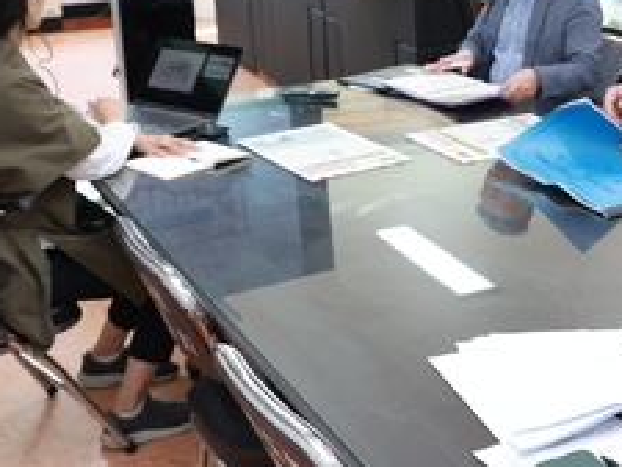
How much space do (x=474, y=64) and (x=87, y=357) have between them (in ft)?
4.93

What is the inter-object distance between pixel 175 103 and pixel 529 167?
3.55 ft

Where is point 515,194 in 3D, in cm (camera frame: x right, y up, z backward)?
(42, 8, -219)

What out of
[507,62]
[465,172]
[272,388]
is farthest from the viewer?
[507,62]

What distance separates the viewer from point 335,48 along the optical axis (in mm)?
5142

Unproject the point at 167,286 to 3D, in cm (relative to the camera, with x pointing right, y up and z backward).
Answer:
(-23, -8, -179)

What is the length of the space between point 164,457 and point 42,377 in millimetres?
513

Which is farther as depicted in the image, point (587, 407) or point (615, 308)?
point (615, 308)

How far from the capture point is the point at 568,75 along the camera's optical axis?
306cm

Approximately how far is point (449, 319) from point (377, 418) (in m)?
0.30

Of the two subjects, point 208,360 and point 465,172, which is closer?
point 208,360

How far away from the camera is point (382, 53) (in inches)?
186

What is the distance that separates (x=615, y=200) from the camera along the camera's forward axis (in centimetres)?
209

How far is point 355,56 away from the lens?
495 centimetres

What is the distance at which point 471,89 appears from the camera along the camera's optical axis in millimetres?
2973

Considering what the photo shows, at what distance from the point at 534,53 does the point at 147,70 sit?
118cm

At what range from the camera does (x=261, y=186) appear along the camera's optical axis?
92.4 inches

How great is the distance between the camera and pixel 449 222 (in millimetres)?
2063

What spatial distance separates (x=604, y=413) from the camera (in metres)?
1.33

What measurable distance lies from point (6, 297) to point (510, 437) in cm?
146

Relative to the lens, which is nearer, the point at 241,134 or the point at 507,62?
the point at 241,134

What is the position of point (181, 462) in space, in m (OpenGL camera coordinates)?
(-0.31, -0.57, -2.78)

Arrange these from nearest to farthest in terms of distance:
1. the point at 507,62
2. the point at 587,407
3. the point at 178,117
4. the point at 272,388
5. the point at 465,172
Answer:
the point at 587,407
the point at 272,388
the point at 465,172
the point at 178,117
the point at 507,62
